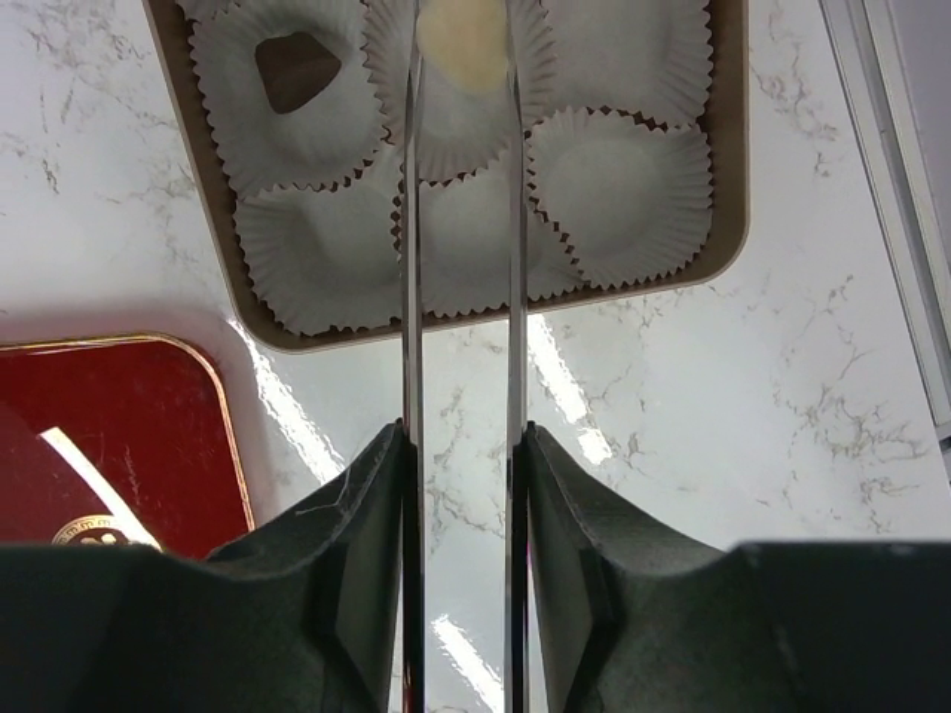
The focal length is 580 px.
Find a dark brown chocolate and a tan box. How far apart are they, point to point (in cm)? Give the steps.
Dark brown chocolate: at (299, 67), depth ≈ 20.7 cm
Tan box: at (724, 119), depth ≈ 20.8 cm
Difference in the image plane ≈ 15.4 cm
Depth difference = 20.8 − 20.7 = 0.1 cm
Total distance = √(difference in the image plane² + depth difference²) = √(15.4² + 0.1²) = 15.4 cm
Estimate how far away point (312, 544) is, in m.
0.077
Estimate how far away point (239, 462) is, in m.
0.265
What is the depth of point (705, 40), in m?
0.207
